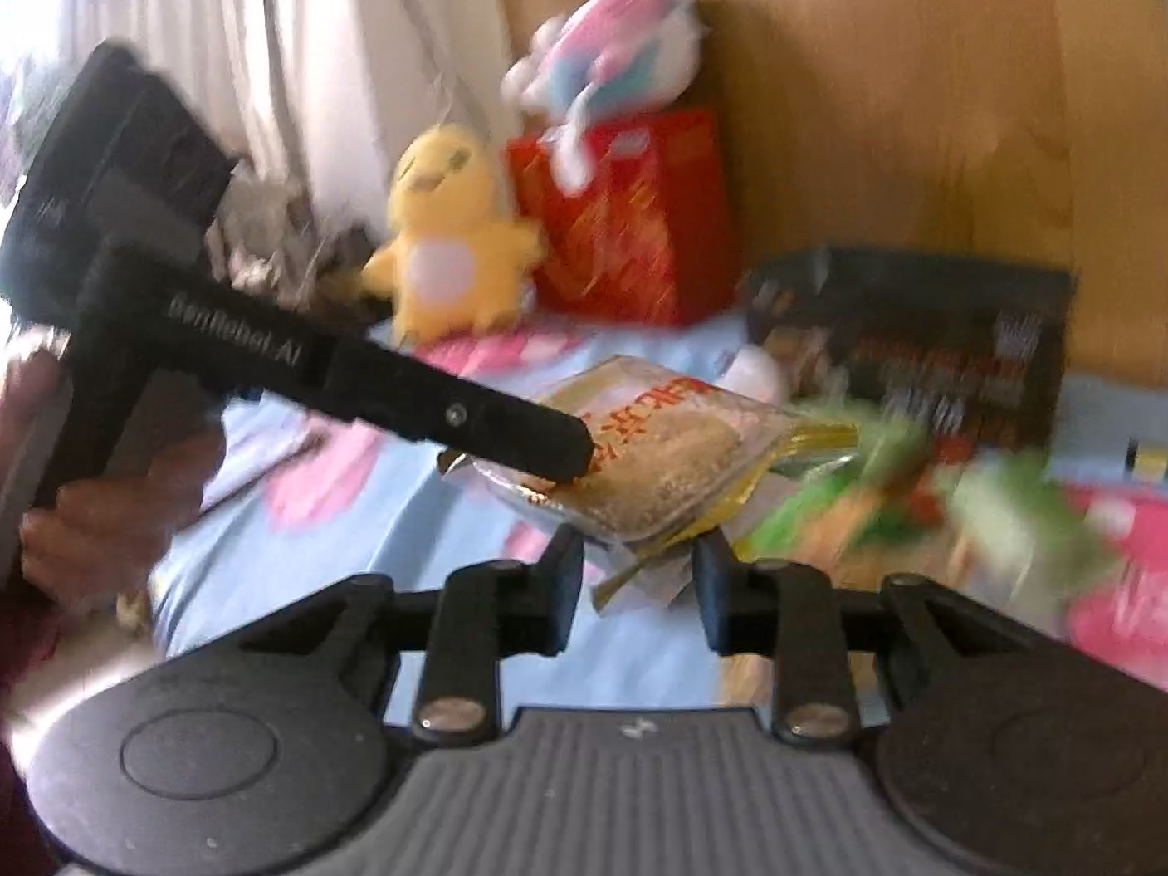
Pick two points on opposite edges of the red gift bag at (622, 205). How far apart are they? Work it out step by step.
Actual size ≈ 19.1 cm
Opposite edges: (607, 122), (644, 323)
Size in pixels = √((644 − 607)² + (323 − 122)²) = 204 px
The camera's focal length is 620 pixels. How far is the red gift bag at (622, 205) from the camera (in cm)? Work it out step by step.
Distance = focal length × actual size / size in pixels = 620 × 19.1 / 204 = 58.0 cm
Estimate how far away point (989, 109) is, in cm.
38.0
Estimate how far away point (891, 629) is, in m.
0.079
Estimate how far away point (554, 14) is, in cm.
65.1
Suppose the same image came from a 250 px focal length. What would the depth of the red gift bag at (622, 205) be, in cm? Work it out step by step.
Distance = focal length × actual size / size in pixels = 250 × 19.1 / 204 = 23.4 cm
